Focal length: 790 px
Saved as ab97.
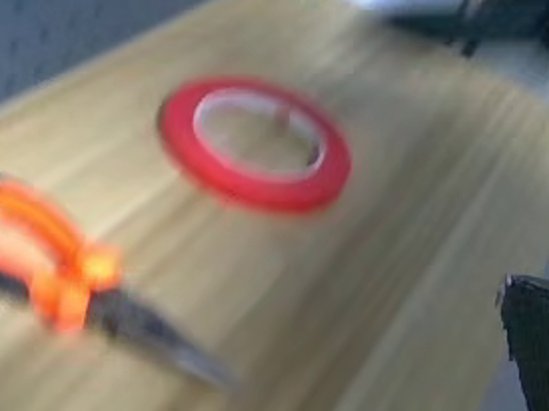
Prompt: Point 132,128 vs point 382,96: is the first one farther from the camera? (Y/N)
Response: N.

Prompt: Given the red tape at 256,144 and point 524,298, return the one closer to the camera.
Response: Point 524,298.

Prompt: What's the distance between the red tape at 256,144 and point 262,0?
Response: 188 mm.

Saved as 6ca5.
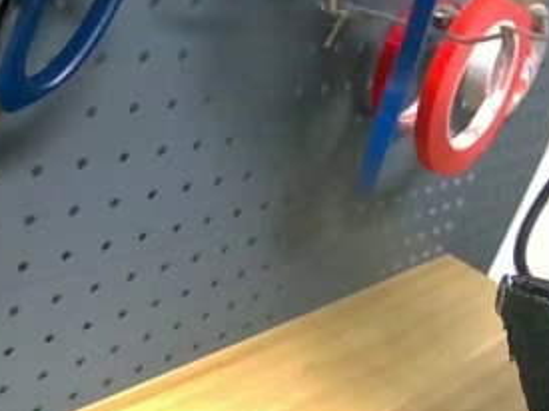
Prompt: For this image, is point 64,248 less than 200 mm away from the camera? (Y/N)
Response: N.

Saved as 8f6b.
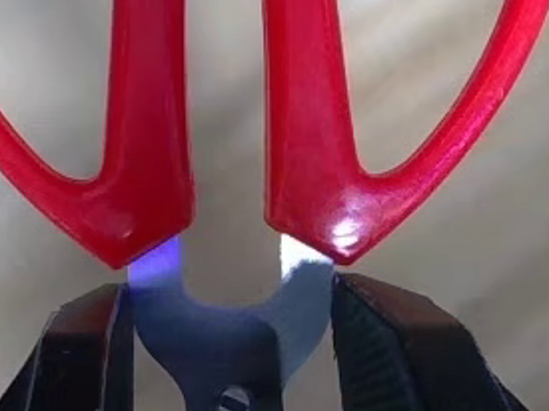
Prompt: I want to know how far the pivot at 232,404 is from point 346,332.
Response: 17 mm.

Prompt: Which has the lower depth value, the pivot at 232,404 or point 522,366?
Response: The pivot at 232,404.

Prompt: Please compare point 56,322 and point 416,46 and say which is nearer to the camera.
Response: Point 56,322.

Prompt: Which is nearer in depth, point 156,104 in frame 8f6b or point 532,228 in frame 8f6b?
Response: Point 156,104 in frame 8f6b.

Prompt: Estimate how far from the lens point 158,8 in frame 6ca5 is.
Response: 329 mm.

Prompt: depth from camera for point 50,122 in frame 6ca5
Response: 313 mm.

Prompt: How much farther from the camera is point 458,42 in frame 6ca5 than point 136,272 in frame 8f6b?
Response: 348 mm.

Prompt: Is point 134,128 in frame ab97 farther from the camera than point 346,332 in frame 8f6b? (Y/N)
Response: Y.

